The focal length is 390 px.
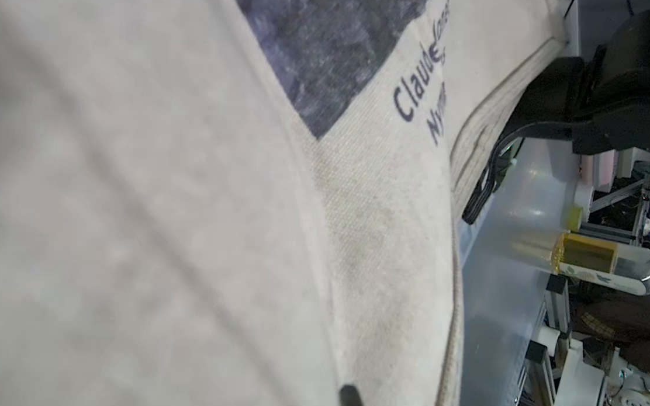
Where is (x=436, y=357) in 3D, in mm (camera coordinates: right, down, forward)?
(45, 58, 162)

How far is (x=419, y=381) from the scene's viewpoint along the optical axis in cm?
15.1

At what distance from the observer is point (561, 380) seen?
84.9 centimetres

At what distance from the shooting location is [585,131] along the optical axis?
11.21 inches

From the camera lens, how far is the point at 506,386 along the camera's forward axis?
0.578m

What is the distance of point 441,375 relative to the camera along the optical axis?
167 mm

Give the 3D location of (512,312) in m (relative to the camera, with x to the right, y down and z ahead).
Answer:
(0.250, 0.135, 0.534)

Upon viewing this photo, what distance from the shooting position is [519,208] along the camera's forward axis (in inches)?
18.35

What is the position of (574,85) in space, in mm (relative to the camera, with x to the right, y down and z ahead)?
(187, -83, 293)

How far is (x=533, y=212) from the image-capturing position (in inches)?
20.49

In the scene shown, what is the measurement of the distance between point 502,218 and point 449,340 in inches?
11.30

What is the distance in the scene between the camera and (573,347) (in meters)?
0.854

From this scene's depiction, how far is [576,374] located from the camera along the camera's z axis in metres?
0.848

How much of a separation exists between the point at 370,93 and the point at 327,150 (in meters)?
0.026
